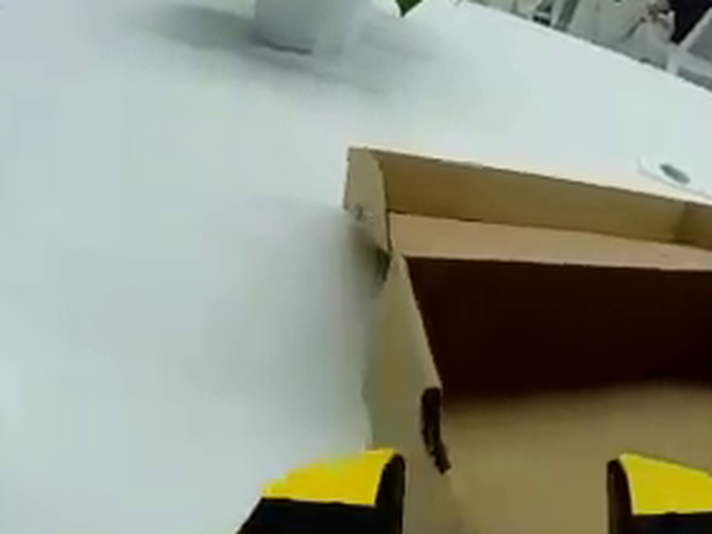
Q1. Now determine: the surface at (59, 230) or the surface at (645, 205), which is farther from the camera?
A1. the surface at (645, 205)

Q2. Give me the depth of the surface at (489, 205). Report lengths in meters.
A2. approx. 0.375 metres

Q3. In terms of distance from the camera, does the surface at (388, 424) exceed the surface at (700, 394)? Reply YES or NO.
A3. NO

